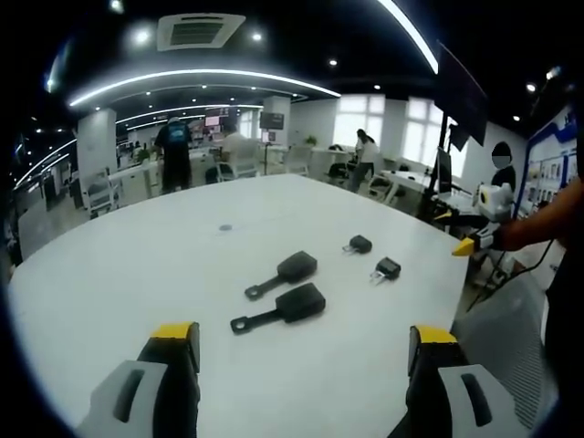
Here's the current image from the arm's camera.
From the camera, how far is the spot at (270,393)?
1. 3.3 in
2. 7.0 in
2. 7.0 in
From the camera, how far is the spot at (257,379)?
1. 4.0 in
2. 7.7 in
2. 7.7 in
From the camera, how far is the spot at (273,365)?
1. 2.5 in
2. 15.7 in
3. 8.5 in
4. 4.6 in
3. 8.5 in
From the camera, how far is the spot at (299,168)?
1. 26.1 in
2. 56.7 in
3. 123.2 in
3. 123.2 in
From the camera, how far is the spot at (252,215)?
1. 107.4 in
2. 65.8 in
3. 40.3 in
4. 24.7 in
4. 24.7 in
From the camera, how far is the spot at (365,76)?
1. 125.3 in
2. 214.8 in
1. 125.3 in
